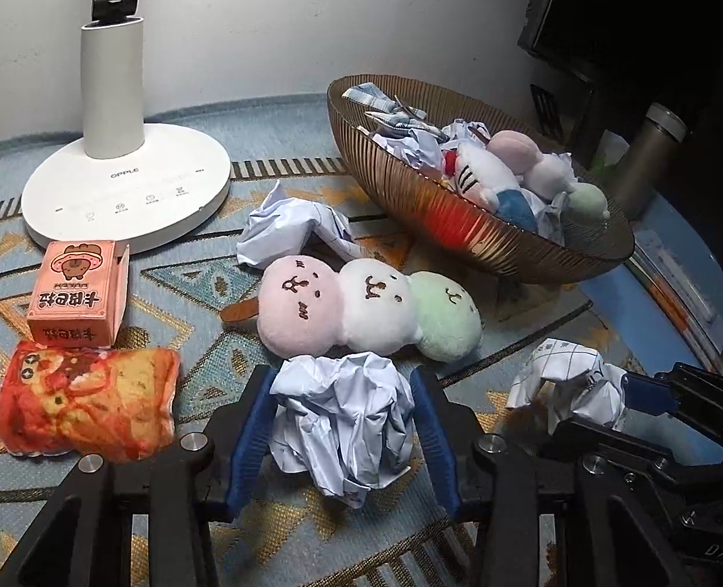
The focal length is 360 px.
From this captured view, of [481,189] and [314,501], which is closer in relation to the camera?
[314,501]

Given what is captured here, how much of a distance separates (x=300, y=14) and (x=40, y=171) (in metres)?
0.262

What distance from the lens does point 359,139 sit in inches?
7.28

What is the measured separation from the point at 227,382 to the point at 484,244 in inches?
5.59

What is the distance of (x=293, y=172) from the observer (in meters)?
0.275

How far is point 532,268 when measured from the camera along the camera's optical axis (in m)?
0.184

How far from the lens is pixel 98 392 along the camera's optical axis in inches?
4.02

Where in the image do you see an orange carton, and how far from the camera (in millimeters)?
(75, 294), 123 millimeters

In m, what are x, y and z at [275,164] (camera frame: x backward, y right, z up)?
(-0.278, -0.070, 0.107)

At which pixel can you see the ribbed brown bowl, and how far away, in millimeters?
[438, 212], 177 millimeters

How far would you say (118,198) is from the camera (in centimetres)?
17.9

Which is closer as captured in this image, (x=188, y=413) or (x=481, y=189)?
(x=188, y=413)

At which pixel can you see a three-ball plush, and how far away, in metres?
(368, 305), 0.163 metres

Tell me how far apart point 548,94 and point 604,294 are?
0.337m

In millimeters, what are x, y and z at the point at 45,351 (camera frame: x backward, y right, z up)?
(-106, -131, -26)

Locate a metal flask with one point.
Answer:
[644,159]

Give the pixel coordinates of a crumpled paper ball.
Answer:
[345,429]

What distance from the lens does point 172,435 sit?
115mm

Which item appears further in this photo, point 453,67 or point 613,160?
point 613,160

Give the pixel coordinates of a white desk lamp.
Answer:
(128, 189)

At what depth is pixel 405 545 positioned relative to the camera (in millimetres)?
119

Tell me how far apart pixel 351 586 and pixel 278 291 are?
129mm

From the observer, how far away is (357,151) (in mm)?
196
